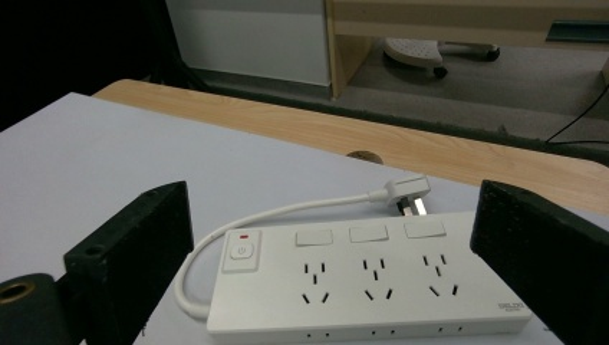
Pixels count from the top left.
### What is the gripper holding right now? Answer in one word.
Nothing

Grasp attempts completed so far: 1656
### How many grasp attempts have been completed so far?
1656 grasp attempts have been completed so far.

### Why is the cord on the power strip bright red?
The cord isn't red; it is white.

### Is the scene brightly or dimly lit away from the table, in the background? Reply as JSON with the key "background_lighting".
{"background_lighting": "dim"}

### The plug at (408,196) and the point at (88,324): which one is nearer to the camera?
the point at (88,324)

